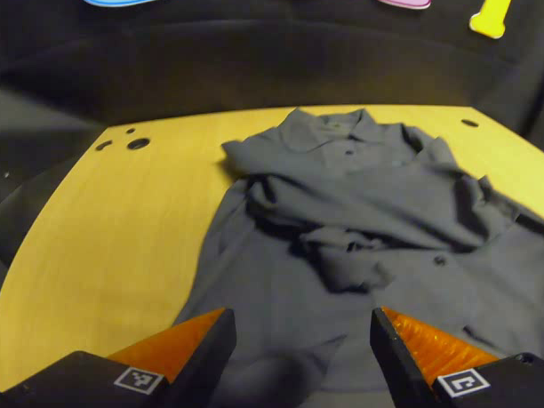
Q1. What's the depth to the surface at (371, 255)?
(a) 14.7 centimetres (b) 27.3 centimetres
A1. b

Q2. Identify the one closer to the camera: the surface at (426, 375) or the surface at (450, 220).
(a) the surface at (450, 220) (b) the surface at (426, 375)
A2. b

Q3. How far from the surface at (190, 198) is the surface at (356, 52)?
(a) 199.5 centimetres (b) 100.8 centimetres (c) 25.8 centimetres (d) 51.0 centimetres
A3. d

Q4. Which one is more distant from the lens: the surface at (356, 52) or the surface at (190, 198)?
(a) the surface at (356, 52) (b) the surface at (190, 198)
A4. a

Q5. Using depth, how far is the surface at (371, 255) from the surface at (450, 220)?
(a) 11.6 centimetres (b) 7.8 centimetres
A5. a

